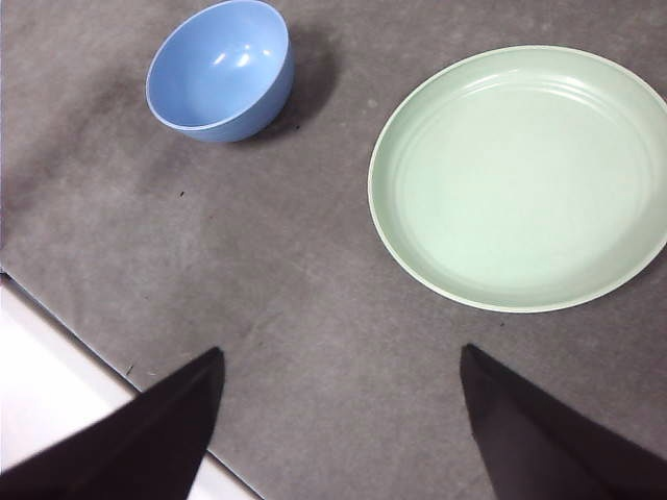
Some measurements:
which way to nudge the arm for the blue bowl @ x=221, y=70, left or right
Left, that's it.
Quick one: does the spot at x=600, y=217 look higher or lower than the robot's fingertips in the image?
The spot at x=600, y=217 is higher in the image.
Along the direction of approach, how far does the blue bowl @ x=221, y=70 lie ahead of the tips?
Roughly 14.8 inches.
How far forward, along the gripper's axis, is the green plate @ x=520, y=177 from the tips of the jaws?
That'd be 9.0 inches.
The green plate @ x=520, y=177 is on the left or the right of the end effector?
Confirmed: right.
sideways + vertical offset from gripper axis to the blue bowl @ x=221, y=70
Move the gripper 4.5 inches left and 2.7 inches up.
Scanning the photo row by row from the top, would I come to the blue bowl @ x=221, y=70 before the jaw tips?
Yes.
